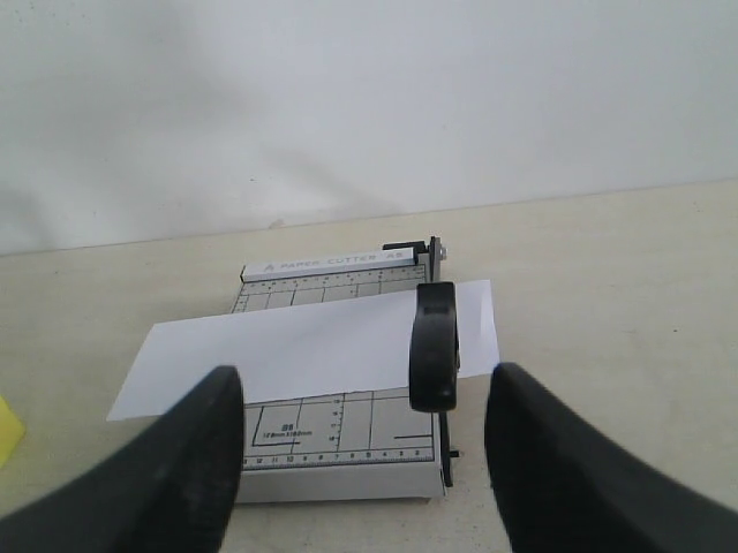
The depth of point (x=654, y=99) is 56.2 centimeters.
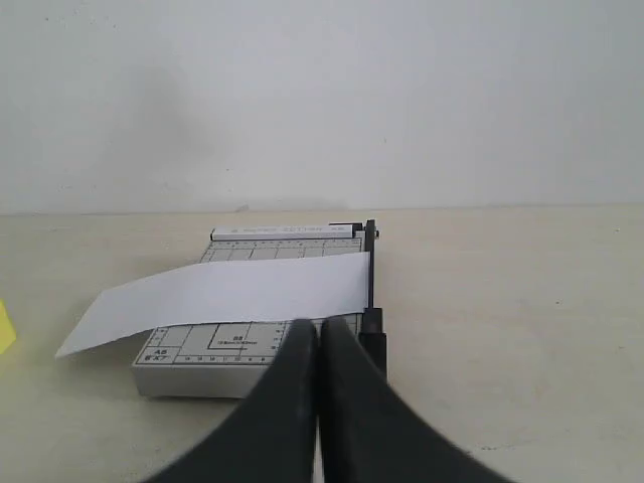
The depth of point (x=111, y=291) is 49.4 centimeters.
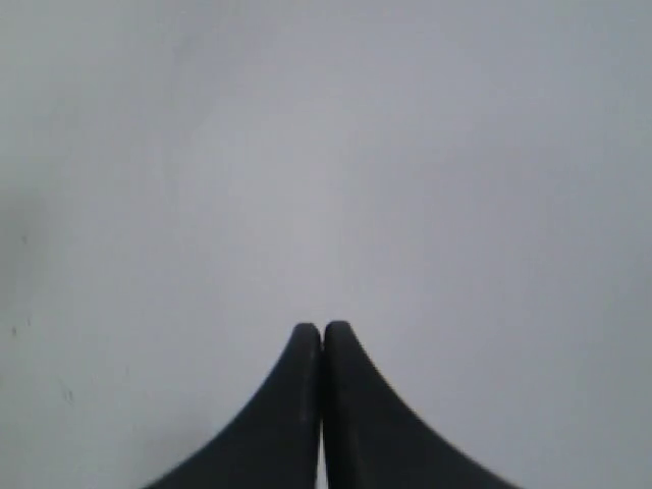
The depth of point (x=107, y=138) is 37.7 centimeters.
